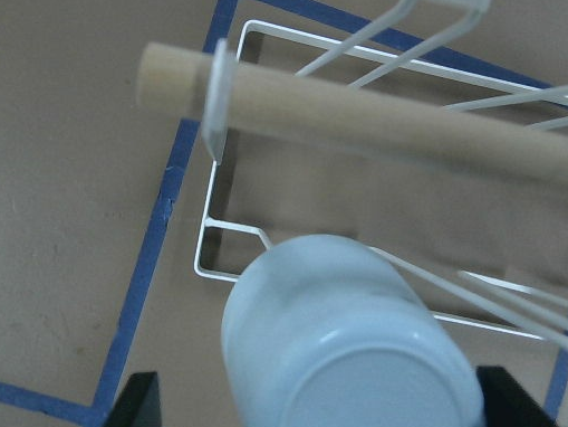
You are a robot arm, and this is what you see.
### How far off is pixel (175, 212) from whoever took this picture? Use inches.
10.6 in

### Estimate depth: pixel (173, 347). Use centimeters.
27.3 cm

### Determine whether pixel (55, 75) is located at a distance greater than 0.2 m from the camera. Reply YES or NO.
YES

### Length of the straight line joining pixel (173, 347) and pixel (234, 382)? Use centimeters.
13.6 cm

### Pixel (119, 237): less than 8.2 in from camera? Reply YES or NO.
NO

